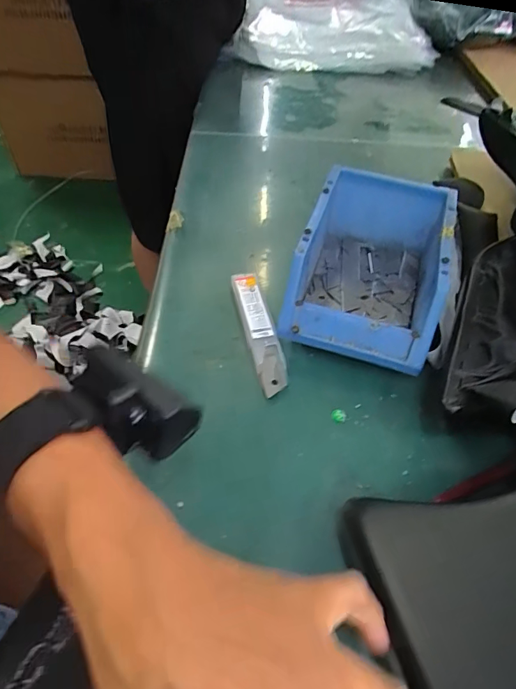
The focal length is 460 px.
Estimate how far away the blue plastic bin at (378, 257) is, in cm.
40.5
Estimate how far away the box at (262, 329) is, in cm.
39.5
